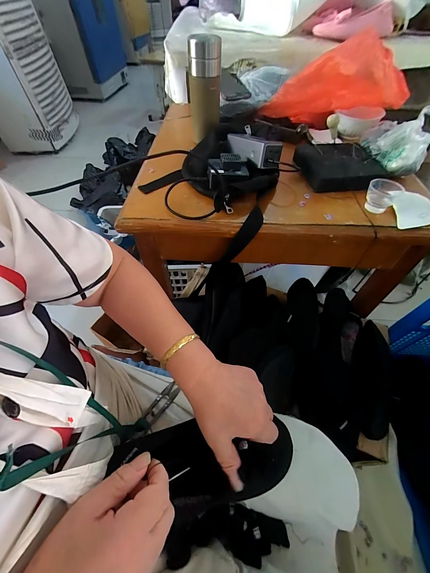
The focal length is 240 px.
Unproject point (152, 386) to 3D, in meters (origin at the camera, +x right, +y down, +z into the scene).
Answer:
(-0.104, 0.166, 0.402)

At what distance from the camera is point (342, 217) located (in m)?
0.45

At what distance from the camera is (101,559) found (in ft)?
0.57

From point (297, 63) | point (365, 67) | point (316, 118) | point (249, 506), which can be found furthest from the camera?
point (297, 63)

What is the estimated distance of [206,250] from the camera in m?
0.49

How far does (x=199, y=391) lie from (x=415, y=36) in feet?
4.42

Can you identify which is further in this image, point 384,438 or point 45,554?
point 384,438

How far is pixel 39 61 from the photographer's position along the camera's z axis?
63.83 inches

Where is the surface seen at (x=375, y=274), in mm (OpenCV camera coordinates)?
(389, -30, 584)

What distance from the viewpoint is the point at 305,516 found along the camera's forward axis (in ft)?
1.10

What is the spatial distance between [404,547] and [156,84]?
2589 mm

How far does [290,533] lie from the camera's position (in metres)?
0.37

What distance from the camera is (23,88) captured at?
1461 mm

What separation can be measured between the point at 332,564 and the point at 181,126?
1009 millimetres

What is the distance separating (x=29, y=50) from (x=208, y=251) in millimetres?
2182

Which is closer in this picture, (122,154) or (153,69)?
(122,154)

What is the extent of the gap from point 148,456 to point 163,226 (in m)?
0.35

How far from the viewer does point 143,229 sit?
0.45m

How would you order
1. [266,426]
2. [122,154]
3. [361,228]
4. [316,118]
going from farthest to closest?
[122,154] > [316,118] > [361,228] > [266,426]

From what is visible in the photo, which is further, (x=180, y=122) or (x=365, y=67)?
(x=180, y=122)

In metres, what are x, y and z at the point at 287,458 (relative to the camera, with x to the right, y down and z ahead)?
(0.095, 0.226, 0.318)

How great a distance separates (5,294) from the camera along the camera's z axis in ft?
0.51

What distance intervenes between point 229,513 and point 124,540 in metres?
0.23
